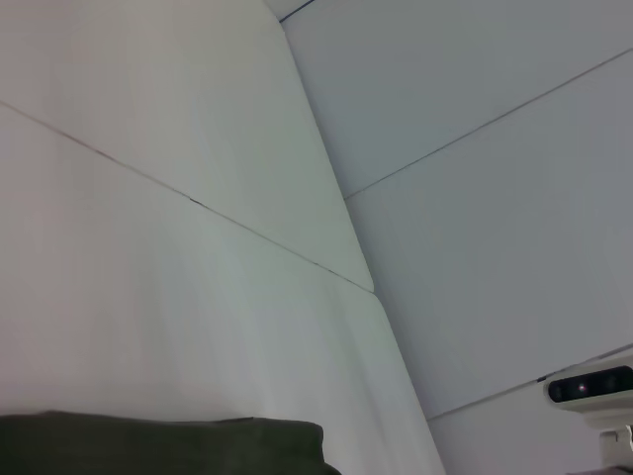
Please verify whether the lens is less than 64 centimeters from pixel (66,332).
yes
nearer the camera? pixel (285,248) or pixel (389,274)
pixel (285,248)
Estimate the camera's range to pixel (290,87). Use centimetres. Leave out the unit.
100.6
